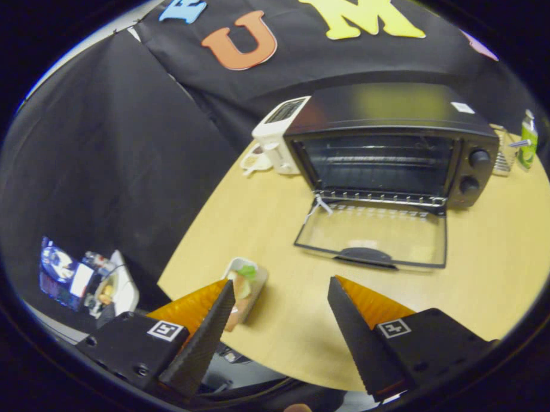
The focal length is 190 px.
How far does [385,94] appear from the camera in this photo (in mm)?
246

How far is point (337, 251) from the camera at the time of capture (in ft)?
1.044

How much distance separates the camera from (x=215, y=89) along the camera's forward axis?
669 millimetres

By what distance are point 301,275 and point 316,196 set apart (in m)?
0.183

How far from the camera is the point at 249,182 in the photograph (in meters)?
0.610

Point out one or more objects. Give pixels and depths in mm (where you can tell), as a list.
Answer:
- desk [492,268]
- handle [364,256]: 284 mm
- food [243,290]
- oven [391,149]

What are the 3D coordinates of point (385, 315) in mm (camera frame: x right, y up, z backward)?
(60, -69, -75)

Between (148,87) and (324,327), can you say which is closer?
(324,327)

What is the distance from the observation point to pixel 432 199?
25.8 cm

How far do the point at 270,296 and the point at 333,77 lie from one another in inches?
28.66

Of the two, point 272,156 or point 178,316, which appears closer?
point 178,316

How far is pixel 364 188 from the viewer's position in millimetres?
347

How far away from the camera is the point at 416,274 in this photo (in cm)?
23.4

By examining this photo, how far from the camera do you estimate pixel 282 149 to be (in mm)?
425

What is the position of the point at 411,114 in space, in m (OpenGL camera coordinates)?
(0.190, 0.149, -0.188)

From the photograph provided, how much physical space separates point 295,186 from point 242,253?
0.233 meters

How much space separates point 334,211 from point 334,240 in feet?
0.242

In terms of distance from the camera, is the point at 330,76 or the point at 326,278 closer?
the point at 326,278
